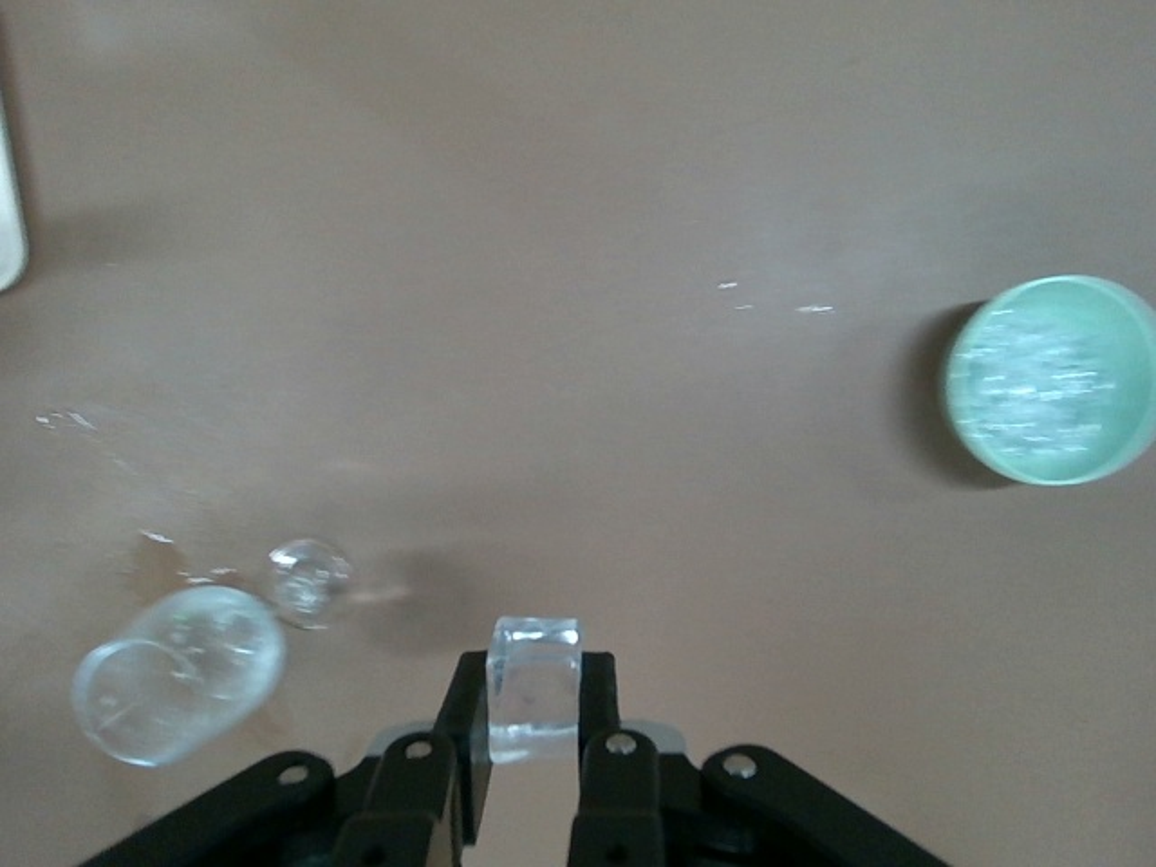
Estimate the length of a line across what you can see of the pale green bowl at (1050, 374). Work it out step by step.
Actual size ≈ 13.7 cm
Opposite edges: (1049, 279), (1049, 484)
Size in the image = 484 − 279 = 205 px
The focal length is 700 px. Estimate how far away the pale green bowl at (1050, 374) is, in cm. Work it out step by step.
Depth = focal length × actual size ÷ size in the image = 700 × 13.7 ÷ 205 = 46.8 cm
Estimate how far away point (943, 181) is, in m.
0.493
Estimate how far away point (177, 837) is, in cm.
9.4
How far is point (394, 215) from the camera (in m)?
0.507
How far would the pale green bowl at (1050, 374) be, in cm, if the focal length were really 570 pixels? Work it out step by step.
Depth = focal length × actual size ÷ size in the image = 570 × 13.7 ÷ 205 = 38.1 cm
